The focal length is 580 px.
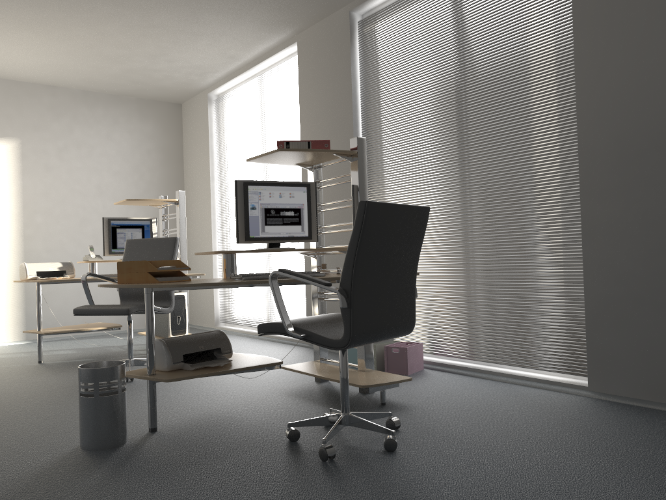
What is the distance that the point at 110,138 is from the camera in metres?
7.19

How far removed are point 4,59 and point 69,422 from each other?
4500mm

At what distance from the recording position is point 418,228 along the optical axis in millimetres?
2568

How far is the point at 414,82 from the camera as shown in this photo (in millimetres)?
4401

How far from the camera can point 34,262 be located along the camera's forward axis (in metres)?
6.63

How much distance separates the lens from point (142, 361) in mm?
4360

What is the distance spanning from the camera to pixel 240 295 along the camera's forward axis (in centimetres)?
666

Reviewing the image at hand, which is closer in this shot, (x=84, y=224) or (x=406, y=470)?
(x=406, y=470)

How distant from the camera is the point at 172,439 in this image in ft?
8.89

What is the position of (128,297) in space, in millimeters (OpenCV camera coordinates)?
(-1633, 382, 4606)

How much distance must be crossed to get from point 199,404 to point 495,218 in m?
2.22

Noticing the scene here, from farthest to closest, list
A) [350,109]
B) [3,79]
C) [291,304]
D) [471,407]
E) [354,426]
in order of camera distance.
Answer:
[3,79], [291,304], [350,109], [471,407], [354,426]

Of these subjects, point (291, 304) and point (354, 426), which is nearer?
point (354, 426)

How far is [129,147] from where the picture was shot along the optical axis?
7330 mm

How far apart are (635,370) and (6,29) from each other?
5.66 m

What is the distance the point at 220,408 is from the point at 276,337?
2670 millimetres

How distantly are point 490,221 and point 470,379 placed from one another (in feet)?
3.46

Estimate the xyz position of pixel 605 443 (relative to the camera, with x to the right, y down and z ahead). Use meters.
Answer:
(1.16, 0.82, 2.45)

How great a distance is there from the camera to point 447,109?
415cm

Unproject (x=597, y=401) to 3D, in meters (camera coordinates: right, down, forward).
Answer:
(1.44, 0.82, 3.14)

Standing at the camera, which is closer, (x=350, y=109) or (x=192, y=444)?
(x=192, y=444)

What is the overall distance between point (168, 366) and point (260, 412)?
23.0 inches

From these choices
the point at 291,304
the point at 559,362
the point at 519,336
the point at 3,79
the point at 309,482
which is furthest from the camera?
the point at 3,79
